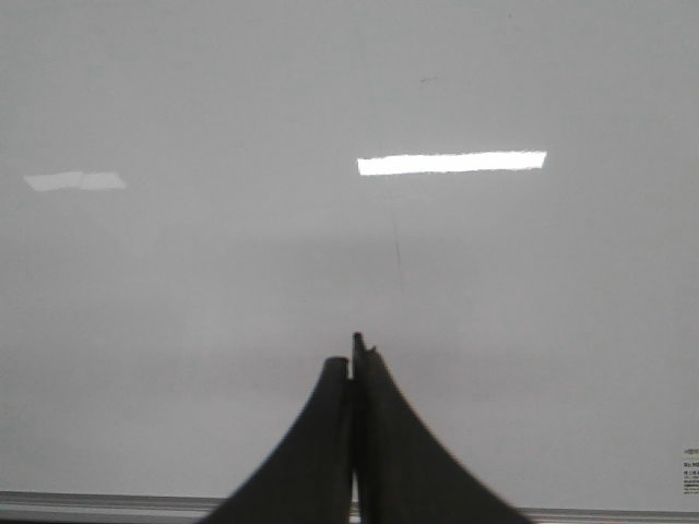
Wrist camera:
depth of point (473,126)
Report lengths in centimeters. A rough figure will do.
29
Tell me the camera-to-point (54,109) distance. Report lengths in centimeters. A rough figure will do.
32
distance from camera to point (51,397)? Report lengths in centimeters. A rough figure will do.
34
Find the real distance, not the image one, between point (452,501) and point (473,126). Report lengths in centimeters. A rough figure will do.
25
